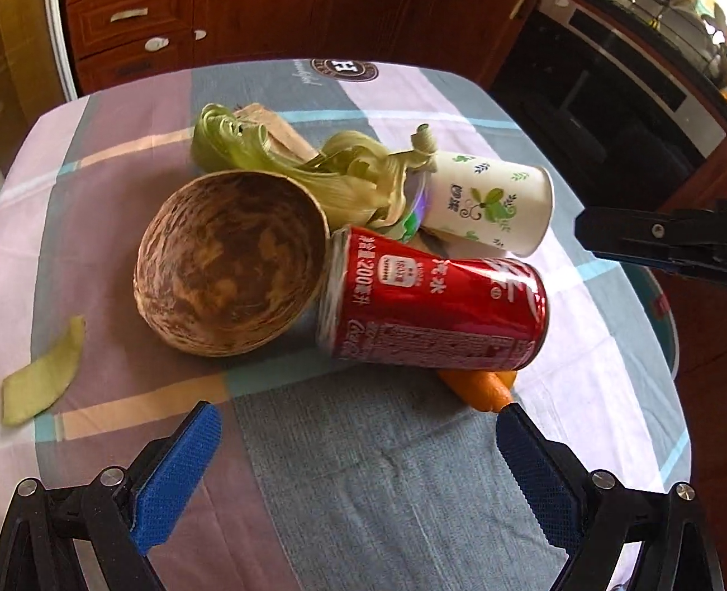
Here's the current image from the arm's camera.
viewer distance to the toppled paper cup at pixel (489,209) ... 19.8 cm.
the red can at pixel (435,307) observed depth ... 12.1 cm.
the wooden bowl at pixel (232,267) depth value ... 18.4 cm.
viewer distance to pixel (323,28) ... 96.5 cm.
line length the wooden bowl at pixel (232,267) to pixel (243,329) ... 3.9 cm.
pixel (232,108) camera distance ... 26.2 cm.
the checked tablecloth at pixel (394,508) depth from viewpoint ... 14.6 cm.
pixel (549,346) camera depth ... 21.7 cm.
